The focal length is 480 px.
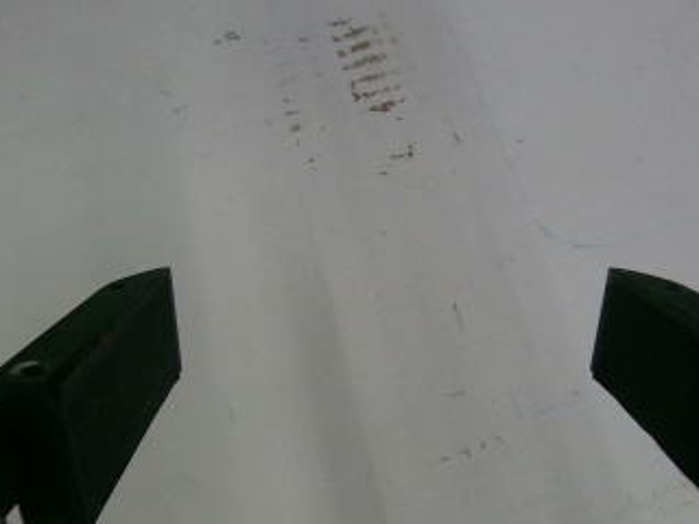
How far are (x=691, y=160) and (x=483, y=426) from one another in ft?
0.70

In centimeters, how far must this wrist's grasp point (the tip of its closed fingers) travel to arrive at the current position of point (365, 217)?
15.4

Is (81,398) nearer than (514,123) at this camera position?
Yes

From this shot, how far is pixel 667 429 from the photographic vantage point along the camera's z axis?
0.265 ft

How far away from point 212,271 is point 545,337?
7.05 inches

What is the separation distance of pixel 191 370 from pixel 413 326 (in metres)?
0.11

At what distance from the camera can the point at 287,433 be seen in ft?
0.75

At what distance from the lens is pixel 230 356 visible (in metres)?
0.24

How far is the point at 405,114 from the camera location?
28.5 cm

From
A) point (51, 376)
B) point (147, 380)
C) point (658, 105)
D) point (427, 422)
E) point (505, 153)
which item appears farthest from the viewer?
point (658, 105)

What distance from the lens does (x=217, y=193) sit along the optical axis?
260 mm

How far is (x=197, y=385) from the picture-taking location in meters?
0.23

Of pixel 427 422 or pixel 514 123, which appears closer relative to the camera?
pixel 427 422

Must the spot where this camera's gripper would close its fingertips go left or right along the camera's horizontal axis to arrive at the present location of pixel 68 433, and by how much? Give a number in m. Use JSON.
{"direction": "left", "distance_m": 0.043}

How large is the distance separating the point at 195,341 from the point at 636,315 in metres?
0.20

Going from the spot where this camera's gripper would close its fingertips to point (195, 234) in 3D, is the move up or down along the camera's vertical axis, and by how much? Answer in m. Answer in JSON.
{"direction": "up", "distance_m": 0.021}

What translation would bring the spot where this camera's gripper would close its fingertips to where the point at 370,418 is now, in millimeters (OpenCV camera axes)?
(3, 70, 121)

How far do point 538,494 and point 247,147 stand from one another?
9.28 inches

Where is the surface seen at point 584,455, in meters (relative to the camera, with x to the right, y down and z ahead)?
(0.118, 0.097, 0.238)

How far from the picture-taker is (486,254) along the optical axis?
0.867ft

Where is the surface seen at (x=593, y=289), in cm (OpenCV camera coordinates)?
(13.5, 1.5, 26.5)

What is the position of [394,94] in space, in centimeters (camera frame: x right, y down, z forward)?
(2.7, -10.1, 28.8)

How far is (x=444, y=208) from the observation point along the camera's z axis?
0.27m

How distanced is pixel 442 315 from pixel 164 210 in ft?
0.52

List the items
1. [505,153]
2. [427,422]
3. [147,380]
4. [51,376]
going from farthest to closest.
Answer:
1. [505,153]
2. [427,422]
3. [147,380]
4. [51,376]

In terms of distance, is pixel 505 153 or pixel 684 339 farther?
pixel 505 153

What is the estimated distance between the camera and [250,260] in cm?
25.1
